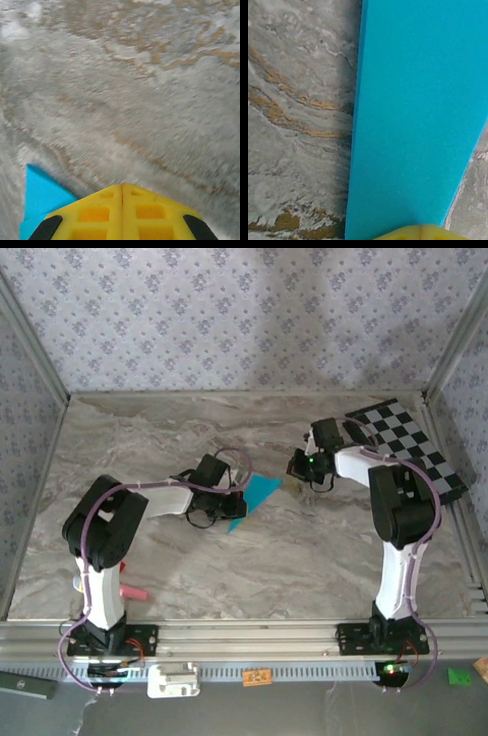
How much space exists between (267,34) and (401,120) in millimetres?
35

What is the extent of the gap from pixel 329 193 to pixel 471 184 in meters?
0.049

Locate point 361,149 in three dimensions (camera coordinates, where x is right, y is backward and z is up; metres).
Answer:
(-0.001, -0.077, -0.007)

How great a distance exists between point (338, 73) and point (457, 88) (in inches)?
1.24

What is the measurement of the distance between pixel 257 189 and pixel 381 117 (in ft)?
0.105

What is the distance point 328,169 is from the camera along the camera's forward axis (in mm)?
79

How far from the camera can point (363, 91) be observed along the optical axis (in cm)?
7.5

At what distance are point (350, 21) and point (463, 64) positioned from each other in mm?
31

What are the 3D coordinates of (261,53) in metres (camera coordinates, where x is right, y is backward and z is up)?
(-0.022, -0.069, 0.014)

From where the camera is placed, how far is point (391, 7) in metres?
0.073

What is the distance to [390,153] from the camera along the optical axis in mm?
79

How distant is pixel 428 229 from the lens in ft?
0.275

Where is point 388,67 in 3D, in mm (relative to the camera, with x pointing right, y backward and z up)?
(5, -75, 12)

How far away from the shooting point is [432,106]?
8.1 cm

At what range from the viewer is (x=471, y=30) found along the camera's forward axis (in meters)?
0.080

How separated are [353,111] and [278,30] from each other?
24 mm

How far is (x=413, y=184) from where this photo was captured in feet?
0.274

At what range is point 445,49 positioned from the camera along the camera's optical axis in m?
0.079
